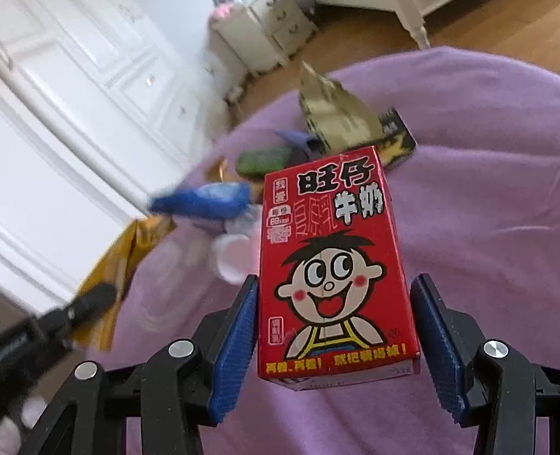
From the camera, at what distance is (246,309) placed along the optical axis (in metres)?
0.104

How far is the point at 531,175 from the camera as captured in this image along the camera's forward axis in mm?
145

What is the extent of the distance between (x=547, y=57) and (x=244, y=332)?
4.460 feet

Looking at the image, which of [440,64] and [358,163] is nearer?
[358,163]

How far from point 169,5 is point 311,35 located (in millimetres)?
1233

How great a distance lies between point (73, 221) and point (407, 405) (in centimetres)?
71.5

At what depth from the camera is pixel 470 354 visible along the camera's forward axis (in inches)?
2.89

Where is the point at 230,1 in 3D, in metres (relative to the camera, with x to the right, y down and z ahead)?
(-0.488, -1.862, 2.363)

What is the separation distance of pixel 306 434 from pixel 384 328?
0.352 ft

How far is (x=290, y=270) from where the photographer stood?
11.6cm

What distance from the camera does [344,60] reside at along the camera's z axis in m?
1.785

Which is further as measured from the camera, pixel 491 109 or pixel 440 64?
pixel 440 64

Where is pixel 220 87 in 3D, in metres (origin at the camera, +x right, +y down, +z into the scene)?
(-0.515, -1.129, 2.589)

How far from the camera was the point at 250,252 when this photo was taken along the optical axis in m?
0.249

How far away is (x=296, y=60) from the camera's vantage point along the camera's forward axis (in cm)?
233.2

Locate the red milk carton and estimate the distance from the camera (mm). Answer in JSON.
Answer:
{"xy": [335, 271], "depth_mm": 109}

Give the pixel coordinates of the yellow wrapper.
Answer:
(125,265)

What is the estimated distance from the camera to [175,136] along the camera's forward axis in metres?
1.321

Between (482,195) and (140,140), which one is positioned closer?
(482,195)
